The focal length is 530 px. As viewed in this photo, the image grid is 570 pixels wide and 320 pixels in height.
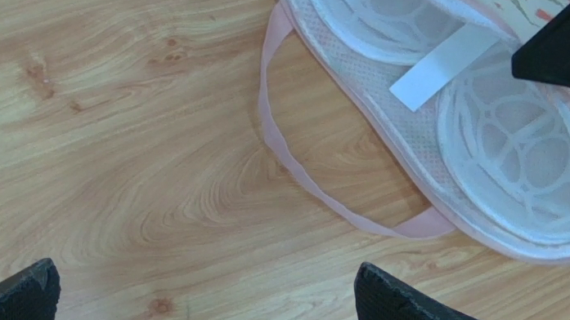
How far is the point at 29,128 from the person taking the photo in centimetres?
32.8

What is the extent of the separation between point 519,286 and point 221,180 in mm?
221

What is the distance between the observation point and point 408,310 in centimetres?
11.1

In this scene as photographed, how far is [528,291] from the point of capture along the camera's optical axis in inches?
15.34

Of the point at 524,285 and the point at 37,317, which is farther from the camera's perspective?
the point at 524,285

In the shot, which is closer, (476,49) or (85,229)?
(85,229)

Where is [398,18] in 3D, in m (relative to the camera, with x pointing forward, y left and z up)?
(0.363, -0.071, 0.090)

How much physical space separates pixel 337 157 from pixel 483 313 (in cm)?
14.7

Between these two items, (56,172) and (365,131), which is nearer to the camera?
(56,172)

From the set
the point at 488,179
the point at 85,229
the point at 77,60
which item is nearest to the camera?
the point at 85,229

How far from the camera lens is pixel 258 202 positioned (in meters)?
0.355

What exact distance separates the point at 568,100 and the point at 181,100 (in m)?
0.220

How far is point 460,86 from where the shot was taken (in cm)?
36.4

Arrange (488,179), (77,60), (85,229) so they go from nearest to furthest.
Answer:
(85,229), (77,60), (488,179)

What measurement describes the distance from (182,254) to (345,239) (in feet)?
0.361

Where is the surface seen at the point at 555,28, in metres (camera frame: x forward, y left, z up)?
(0.251, -0.114, 0.056)

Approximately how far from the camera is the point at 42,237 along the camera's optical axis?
31.5 centimetres

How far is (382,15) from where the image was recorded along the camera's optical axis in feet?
1.193

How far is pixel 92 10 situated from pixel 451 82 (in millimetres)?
241

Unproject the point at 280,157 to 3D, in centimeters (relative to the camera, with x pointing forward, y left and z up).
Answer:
(36.5, 0.5, 0.1)

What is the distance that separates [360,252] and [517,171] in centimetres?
11.2

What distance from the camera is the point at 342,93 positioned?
386 millimetres

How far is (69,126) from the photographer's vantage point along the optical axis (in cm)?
33.4
